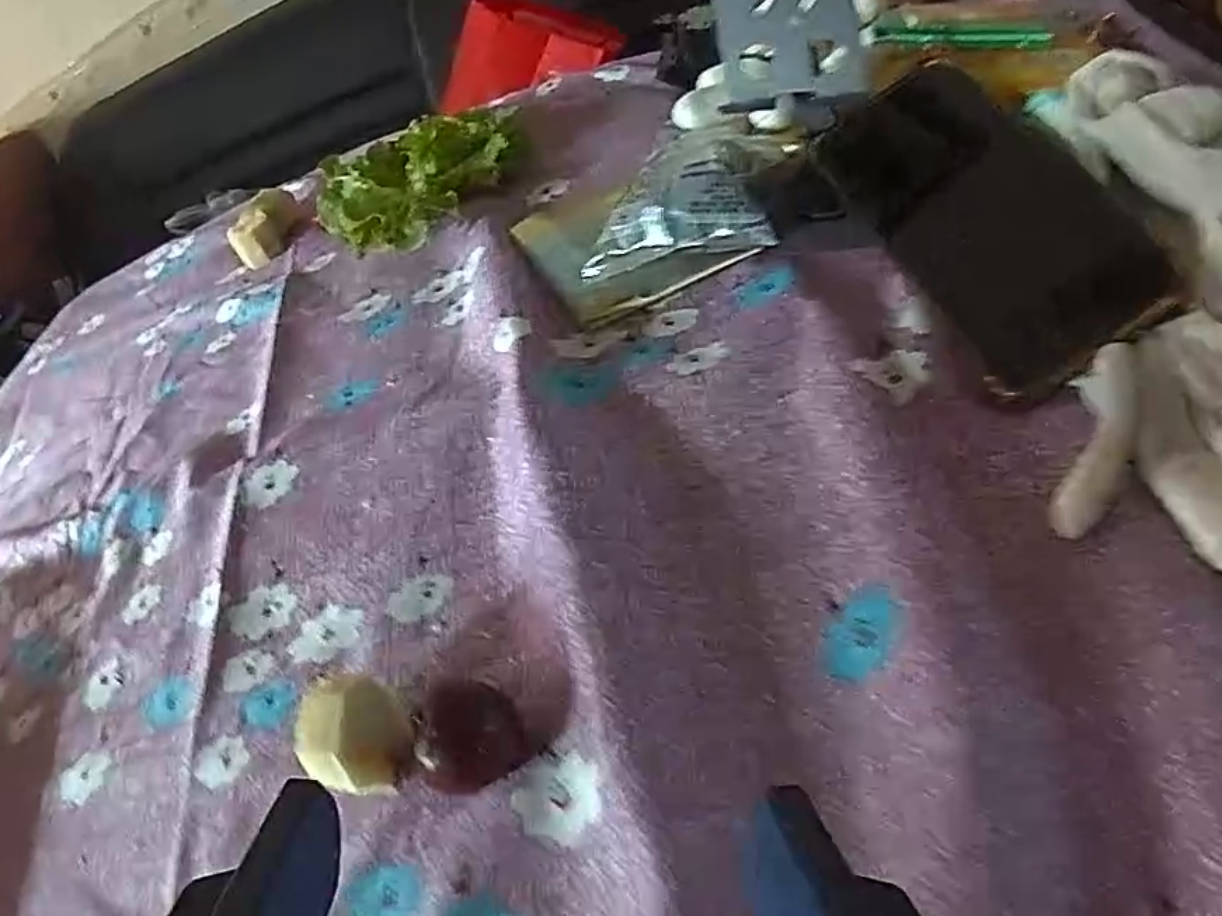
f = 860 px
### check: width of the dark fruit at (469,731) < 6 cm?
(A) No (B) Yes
(B)

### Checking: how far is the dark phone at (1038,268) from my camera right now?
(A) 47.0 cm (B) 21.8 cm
(B)

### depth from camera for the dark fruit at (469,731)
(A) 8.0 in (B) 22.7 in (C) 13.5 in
(A)

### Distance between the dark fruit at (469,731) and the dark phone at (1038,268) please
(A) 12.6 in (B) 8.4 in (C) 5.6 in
(B)

